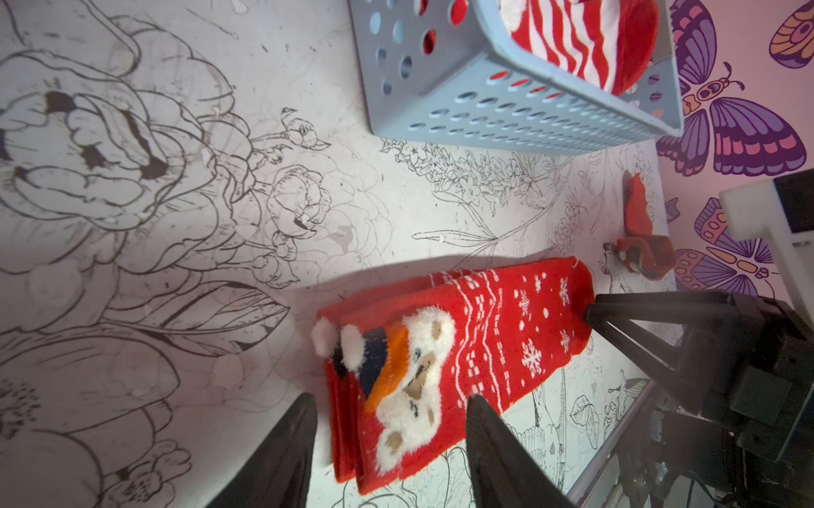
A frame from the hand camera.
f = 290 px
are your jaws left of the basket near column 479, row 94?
yes
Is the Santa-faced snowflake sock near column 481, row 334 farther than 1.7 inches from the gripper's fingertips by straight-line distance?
yes
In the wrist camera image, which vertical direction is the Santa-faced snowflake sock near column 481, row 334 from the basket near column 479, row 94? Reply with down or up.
down
